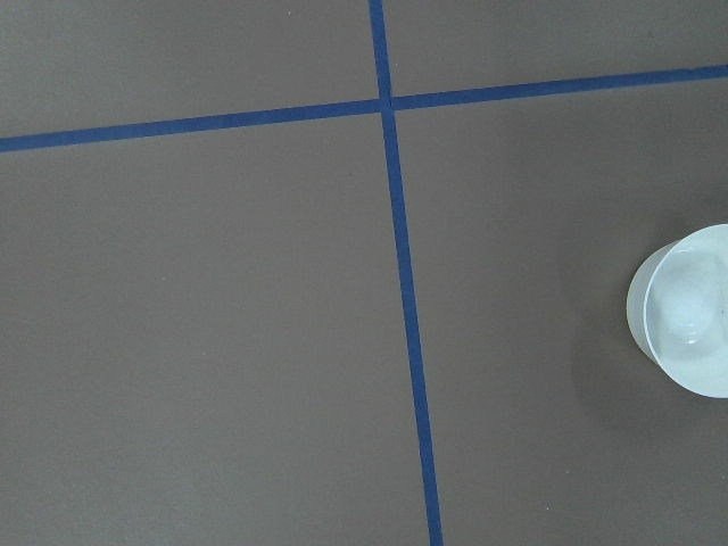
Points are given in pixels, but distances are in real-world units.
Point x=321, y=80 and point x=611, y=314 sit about 0.28 metres from each other.
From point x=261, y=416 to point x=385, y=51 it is 0.28 metres.
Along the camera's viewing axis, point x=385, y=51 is 0.39 metres out.
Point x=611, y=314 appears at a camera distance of 0.40 metres.
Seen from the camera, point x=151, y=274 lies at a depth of 0.39 metres.
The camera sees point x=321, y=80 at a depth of 0.39 metres.
